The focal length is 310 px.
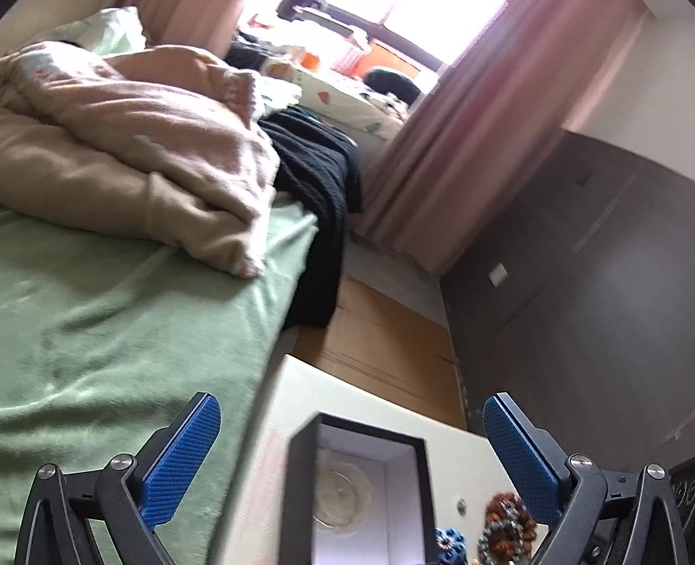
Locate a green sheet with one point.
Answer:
[67,305]

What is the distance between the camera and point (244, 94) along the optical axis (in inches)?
17.94

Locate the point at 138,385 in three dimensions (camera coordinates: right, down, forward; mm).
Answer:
(-161, 76, 193)

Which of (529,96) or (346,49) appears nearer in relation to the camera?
(529,96)

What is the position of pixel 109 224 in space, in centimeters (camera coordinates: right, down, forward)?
(-25.2, -6.6, 26.1)

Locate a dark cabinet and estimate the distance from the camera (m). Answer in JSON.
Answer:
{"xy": [603, 280], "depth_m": 0.736}

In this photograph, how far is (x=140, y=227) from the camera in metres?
0.274

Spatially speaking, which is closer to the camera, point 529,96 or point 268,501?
point 268,501

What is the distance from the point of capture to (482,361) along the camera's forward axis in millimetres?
1115

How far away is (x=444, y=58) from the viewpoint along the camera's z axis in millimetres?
1854

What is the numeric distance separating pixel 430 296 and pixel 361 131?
91.5 centimetres

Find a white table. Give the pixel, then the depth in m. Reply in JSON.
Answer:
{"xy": [292, 408], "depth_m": 0.263}

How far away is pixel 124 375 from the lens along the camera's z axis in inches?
7.55

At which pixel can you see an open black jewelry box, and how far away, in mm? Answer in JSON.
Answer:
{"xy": [363, 499], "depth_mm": 220}

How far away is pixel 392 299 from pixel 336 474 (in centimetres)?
117.6

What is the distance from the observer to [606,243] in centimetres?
76.8

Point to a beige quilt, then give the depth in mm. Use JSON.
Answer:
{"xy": [108, 142], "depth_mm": 264}

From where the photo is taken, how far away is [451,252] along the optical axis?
1.606 m

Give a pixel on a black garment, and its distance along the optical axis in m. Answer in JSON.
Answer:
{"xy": [317, 173], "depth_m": 0.611}

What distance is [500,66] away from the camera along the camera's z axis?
1.055 meters

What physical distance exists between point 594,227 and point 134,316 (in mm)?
1248

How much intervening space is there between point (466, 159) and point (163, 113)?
135.2 cm
